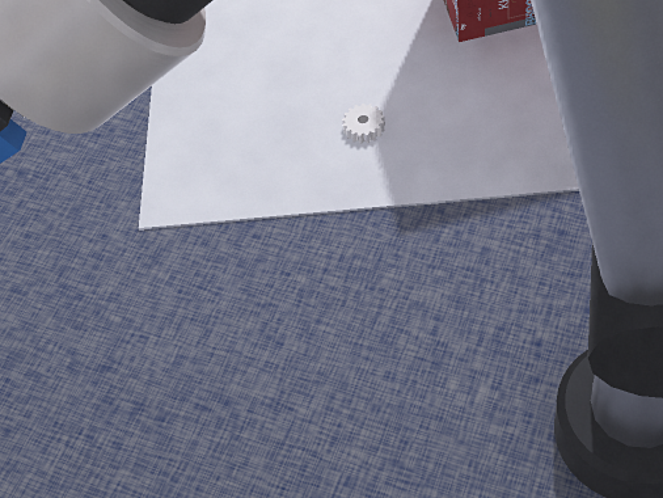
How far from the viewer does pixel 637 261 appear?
40.9cm

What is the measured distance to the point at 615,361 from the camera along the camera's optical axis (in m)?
0.453

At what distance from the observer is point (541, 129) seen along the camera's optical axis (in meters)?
0.695

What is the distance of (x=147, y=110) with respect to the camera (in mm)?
747

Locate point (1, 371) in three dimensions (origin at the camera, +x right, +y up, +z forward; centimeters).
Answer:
(-19.2, -7.2, 64.6)

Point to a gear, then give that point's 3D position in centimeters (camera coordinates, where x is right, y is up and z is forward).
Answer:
(363, 123), at (2.0, 7.9, 70.4)

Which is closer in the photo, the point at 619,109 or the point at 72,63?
the point at 619,109

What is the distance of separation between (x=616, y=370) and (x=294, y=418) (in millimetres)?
206

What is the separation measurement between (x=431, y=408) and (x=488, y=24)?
273mm

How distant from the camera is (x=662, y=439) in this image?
1.748 feet

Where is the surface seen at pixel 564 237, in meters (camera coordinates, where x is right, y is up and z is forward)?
(0.135, 0.006, 0.651)

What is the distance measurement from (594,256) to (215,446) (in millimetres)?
239

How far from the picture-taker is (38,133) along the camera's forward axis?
74.8 cm

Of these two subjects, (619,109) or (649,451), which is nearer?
(619,109)

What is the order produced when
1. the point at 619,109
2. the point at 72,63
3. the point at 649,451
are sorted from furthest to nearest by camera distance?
the point at 649,451 → the point at 72,63 → the point at 619,109

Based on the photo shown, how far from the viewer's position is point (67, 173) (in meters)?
0.724

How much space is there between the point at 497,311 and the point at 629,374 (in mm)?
172

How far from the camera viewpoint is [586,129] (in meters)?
0.357
